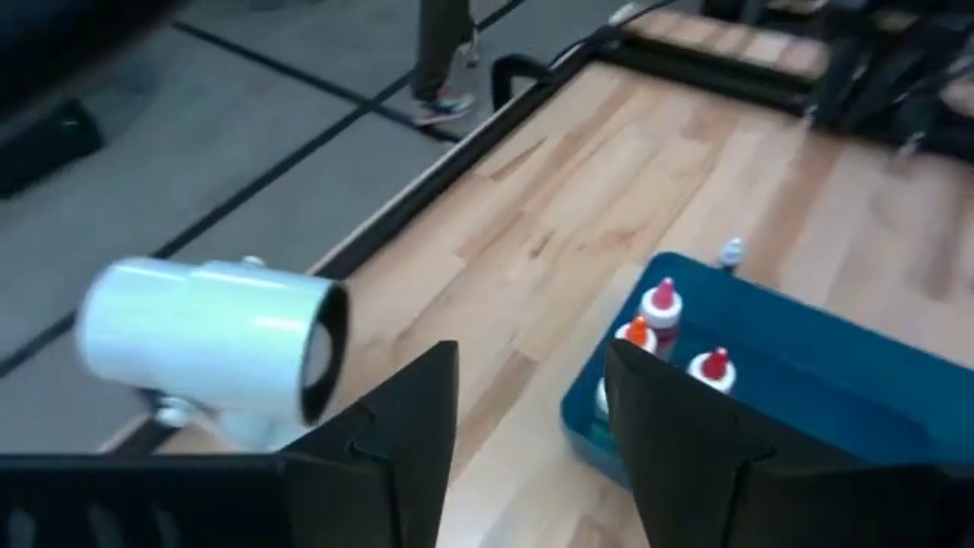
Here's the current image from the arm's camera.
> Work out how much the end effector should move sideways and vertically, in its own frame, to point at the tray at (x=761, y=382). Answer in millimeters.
Move 217 mm right and 167 mm down.
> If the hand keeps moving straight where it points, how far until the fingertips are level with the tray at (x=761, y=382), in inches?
10.3 in from the fingertips.
